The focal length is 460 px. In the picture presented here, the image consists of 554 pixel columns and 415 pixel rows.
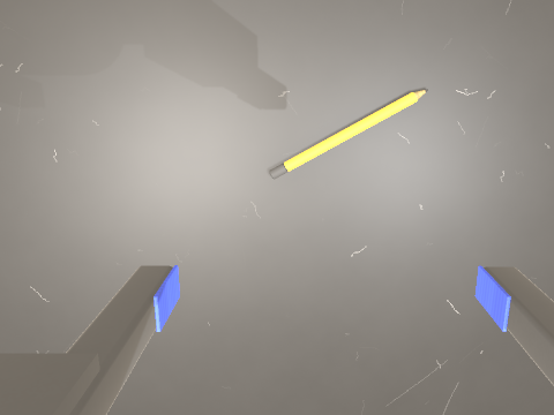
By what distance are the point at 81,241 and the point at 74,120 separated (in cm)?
9.8

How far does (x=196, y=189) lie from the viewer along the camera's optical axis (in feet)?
1.226

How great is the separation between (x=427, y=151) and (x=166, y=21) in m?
0.219

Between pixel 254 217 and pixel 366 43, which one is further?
pixel 254 217

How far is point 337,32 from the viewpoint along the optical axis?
33.7cm

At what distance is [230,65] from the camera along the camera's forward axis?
346mm

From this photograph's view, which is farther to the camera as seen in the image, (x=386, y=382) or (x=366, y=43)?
(x=386, y=382)

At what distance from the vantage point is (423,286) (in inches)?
15.37

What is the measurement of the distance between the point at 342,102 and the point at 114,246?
0.218 meters

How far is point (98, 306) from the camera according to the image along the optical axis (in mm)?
405

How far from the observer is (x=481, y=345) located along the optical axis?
0.404m

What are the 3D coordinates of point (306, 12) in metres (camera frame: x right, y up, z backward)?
(0.022, 0.142, -0.334)

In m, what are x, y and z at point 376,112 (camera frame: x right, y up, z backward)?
(0.076, 0.073, -0.346)

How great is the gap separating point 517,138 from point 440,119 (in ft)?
0.214

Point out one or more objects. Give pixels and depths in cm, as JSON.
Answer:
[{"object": "pen", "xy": [346, 134], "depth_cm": 34.9}]

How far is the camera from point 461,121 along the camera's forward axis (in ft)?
1.151

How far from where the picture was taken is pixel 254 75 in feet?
1.141
